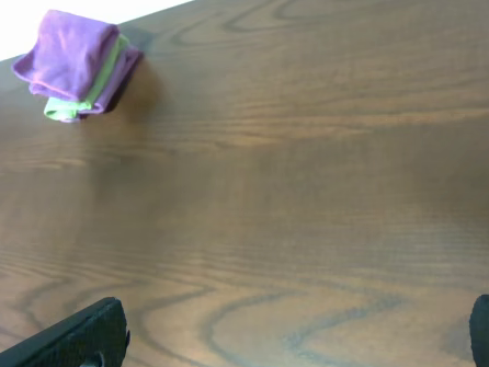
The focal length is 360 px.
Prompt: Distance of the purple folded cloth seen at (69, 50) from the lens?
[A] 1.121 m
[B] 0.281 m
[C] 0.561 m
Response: C

